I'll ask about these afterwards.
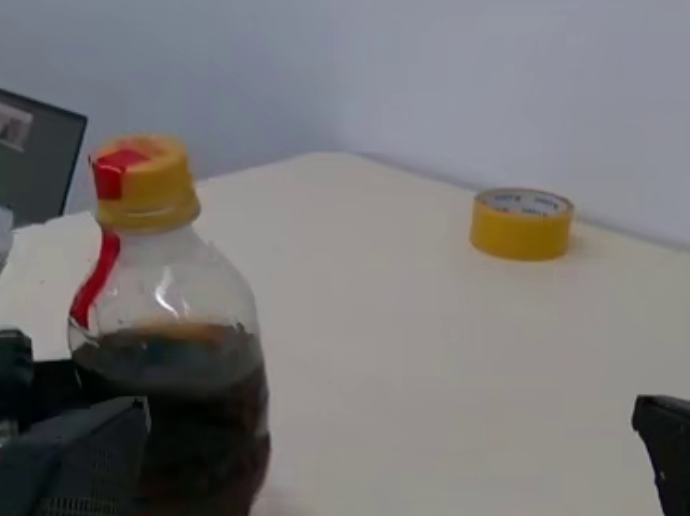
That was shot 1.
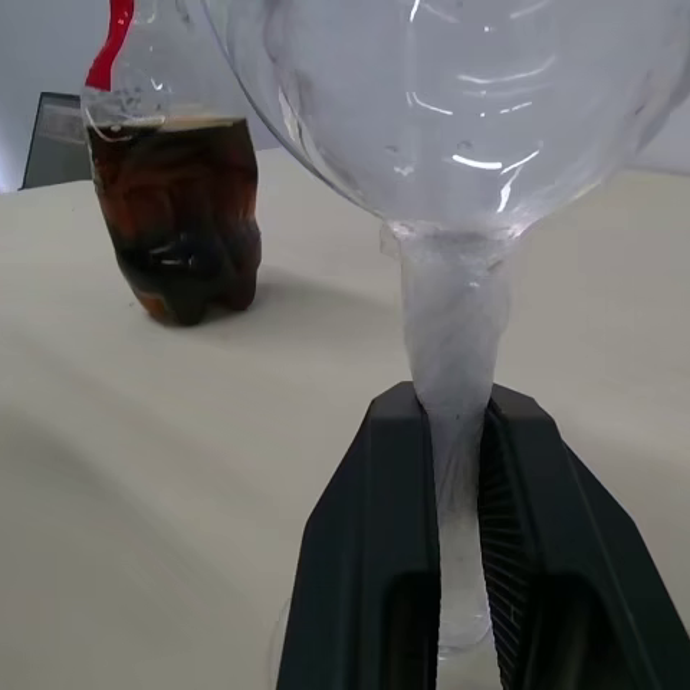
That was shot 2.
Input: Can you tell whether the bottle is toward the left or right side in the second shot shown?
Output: left
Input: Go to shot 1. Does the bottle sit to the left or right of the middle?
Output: left
